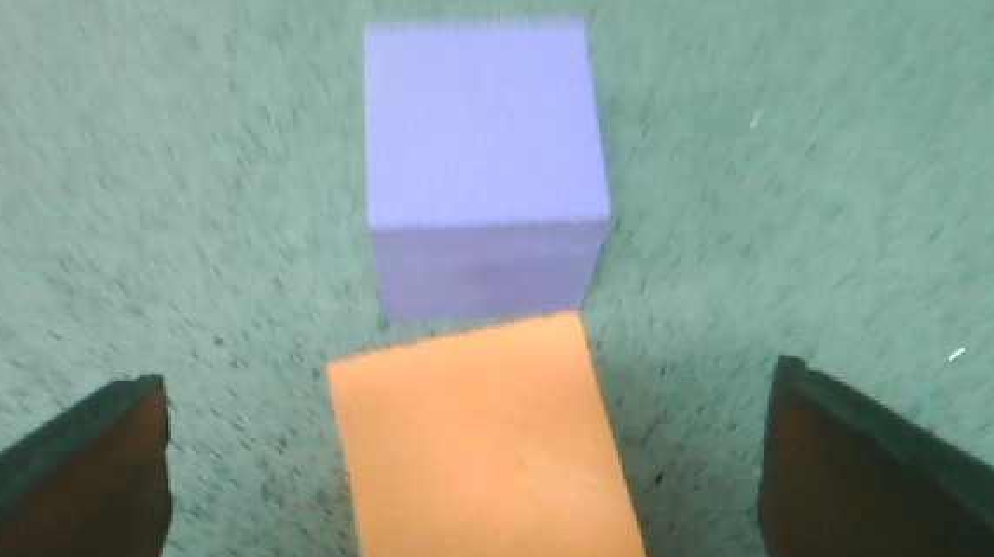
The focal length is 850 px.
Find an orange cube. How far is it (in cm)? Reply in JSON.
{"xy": [496, 518], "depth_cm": 17.5}
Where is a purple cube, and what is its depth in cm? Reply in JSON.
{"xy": [487, 184], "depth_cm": 21.1}
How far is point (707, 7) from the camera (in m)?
0.315
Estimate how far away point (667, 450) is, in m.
0.241
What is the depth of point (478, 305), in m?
0.249
